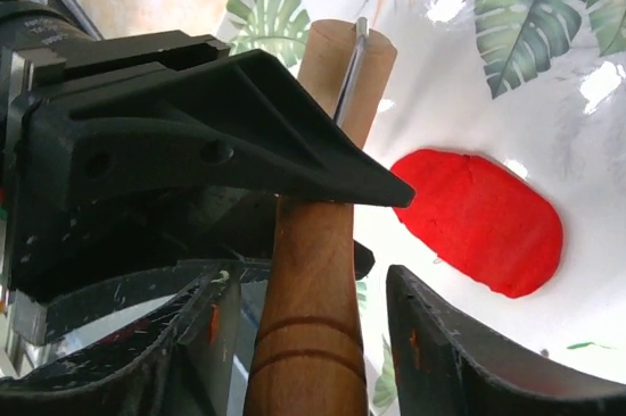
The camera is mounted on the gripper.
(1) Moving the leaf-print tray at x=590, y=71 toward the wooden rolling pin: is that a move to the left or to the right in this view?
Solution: Left
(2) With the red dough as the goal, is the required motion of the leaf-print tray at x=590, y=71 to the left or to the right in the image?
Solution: Left
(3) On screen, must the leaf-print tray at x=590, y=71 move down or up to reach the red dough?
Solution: Down
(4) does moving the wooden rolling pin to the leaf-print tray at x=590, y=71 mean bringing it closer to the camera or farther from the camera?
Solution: Farther
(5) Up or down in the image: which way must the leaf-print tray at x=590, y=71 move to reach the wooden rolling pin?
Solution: Down
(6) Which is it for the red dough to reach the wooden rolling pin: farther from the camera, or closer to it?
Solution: Closer
